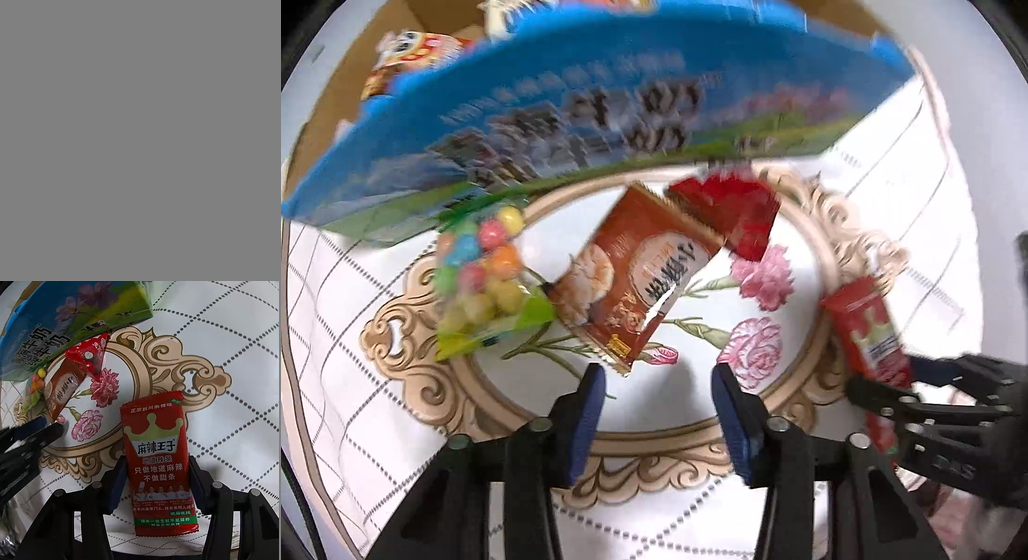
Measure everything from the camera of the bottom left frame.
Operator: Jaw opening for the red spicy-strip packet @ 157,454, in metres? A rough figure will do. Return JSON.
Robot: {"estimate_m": 0.05}
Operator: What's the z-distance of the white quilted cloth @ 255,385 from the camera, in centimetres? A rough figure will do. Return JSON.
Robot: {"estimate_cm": 9}
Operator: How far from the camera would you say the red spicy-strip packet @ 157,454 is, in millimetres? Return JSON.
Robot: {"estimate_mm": 95}
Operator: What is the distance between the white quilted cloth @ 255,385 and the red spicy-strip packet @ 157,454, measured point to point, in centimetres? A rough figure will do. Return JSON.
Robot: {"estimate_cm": 10}
